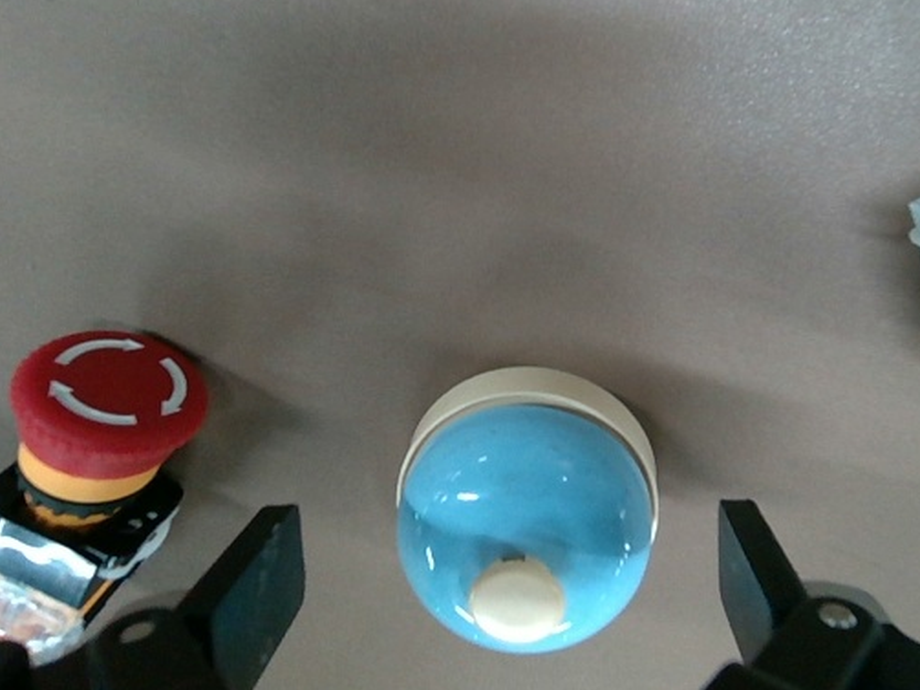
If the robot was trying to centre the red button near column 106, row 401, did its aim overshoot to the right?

yes

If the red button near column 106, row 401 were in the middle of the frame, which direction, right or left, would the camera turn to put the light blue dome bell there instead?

right

